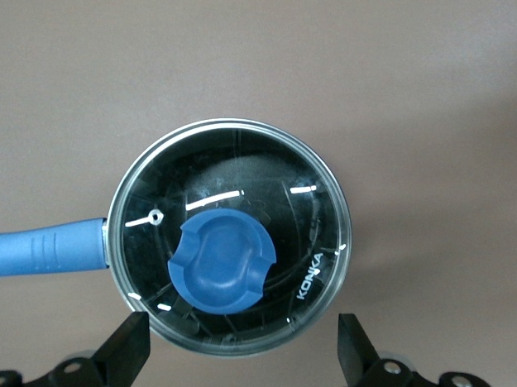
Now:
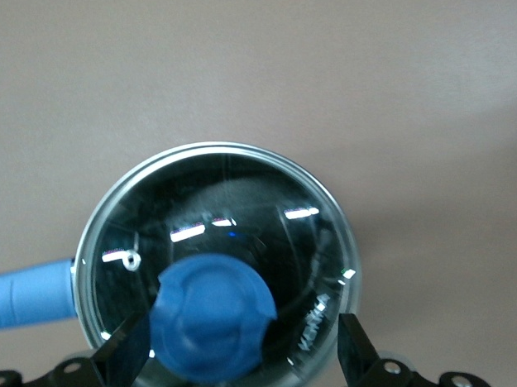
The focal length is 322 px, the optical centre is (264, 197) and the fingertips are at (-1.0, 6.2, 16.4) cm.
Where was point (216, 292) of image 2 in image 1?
[226, 240]
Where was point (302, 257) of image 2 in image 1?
[302, 229]
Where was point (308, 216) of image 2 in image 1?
[310, 191]
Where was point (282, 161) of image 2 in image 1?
[287, 137]
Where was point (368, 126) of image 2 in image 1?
[368, 111]
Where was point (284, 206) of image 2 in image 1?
[288, 182]
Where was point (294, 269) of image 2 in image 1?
[294, 239]
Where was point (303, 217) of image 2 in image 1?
[305, 193]
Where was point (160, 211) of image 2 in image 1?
[181, 176]
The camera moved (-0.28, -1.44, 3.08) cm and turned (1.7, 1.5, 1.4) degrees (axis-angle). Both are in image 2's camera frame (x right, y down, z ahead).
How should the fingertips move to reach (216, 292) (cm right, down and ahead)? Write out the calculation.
Match in image 1: (226, 240)
Lens distortion: small
Corrected for the turn = (226, 240) rotated by (-1.7, -1.5, -1.4) degrees = (218, 251)
Shift in y = 251 - 292 = -41 px
Pixels from centre = 251 - 197 = 54 px
Depth = (focal length * move down - pixels from centre * move ahead) / shift = (322 * (-1.44) - 54 * 3.08) / (-41) = (-463.68 - 166.32) / (-41) = -630 / (-41) = 15.4 cm
Right of the camera = (x - centre x) * depth / focal length = (216 - 264) * 15.4 / 322 = -2.3 cm
Down from the camera = (y - centre y) * depth / focal length = (292 - 197) * 15.4 / 322 = 4.5 cm
From the fingertips = (right, down, depth) - fingertips = (-2.3, 4.5, 15.4) - (-1.0, 6.2, 16.4) = (-1.3, -1.7, -1.0) cm
Would the fingertips close on that exact spot? maybe
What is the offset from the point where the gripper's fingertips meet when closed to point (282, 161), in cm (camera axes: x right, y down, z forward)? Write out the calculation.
Match in image 1: (287, 137)
Lens distortion: small, but the shift is too small to rely on once the turn is undone
Depth by eye ~ 19.7 cm
Right of the camera = (x - centre x) * depth / focal length = (282 - 264) * 19.7 / 322 = 1.1 cm
Down from the camera = (y - centre y) * depth / focal length = (161 - 197) * 19.7 / 322 = -2.2 cm
From the fingertips = (right, down, depth) - fingertips = (1.1, -2.2, 19.7) - (-1.0, 6.2, 16.4) = (2.1, -8.4, 3.3) cm
Would the fingertips close on that exact spot? no
